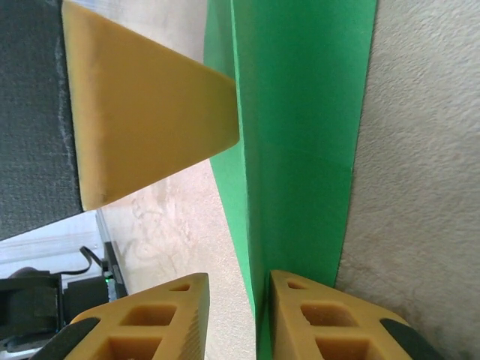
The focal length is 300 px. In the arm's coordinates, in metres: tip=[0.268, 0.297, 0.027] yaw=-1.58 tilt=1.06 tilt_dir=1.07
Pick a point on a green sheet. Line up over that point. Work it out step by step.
Green sheet: at (295, 55)
Where the gripper would land: (251, 282)
Gap right in the image ≈ 0.013 m
Gap up in the image ≈ 0.069 m
Image right, in the arm's axes = (cos(yaw), sin(yaw)) = (cos(-1.58), sin(-1.58)) = (-0.009, -1.000)
Image up, in the arm's axes = (-sin(yaw), cos(yaw)) = (1.000, -0.009)
Move = gap right × image right + gap up × image up = 0.013 × (-0.009, -1.000) + 0.069 × (1.000, -0.009) = (0.069, -0.014) m
Target = tip + move = (0.268, 0.297) + (0.069, -0.014) = (0.337, 0.283) m
Length of the move = √(0.069² + (-0.014)²) = 0.070 m
Lined up before the move (within 0.02 m)? 0.070 ≥ 0.02, so no
